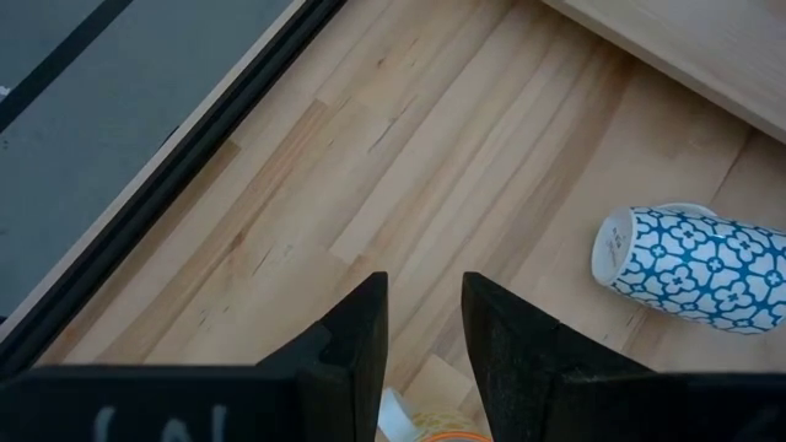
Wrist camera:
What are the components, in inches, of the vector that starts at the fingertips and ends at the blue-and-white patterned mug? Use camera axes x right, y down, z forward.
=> (7.6, 0.3, 6.3)
